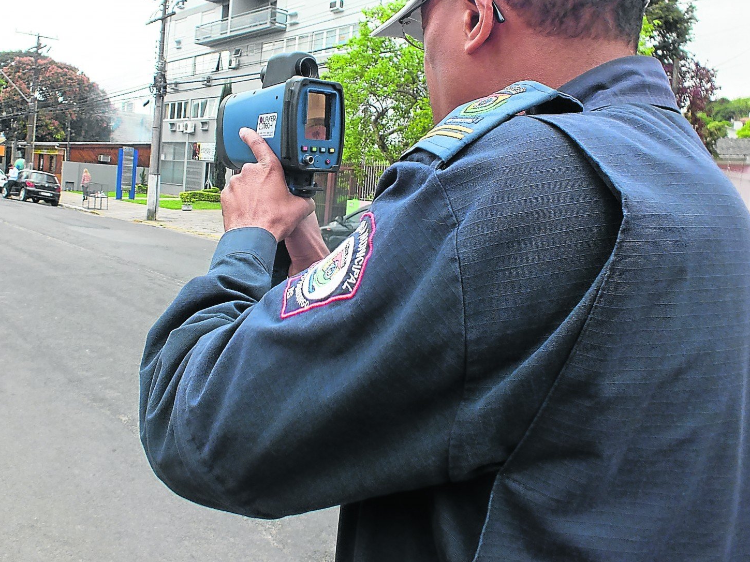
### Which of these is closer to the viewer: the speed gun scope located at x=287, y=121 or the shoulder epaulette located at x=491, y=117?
The shoulder epaulette.

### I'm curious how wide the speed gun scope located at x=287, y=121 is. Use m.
0.140 metres.

